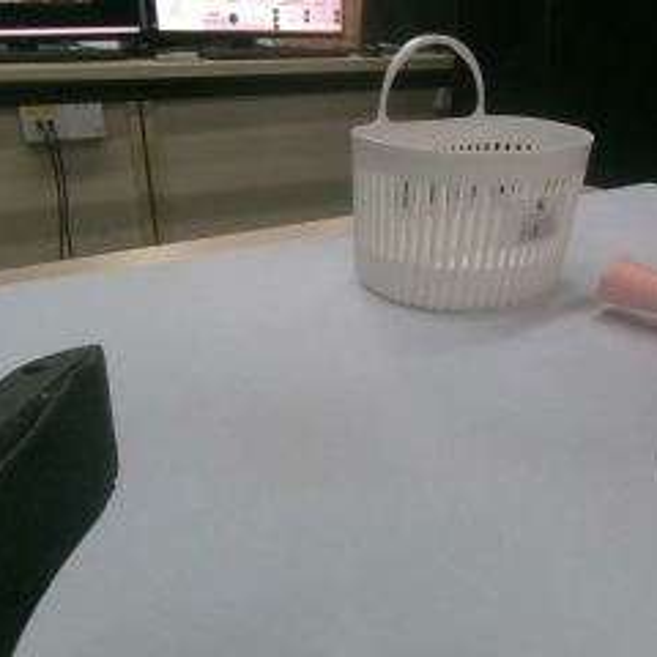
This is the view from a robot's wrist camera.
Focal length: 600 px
Query: Is the white basket @ (469,209) narrow enough to fit between gripper fingers opened all the way to 6 centimeters?
1) No 2) Yes
Result: 1)
Query: For horizontal centring in the photo, must the white basket @ (469,209) travel left or right?
1) left 2) right
Result: 1)
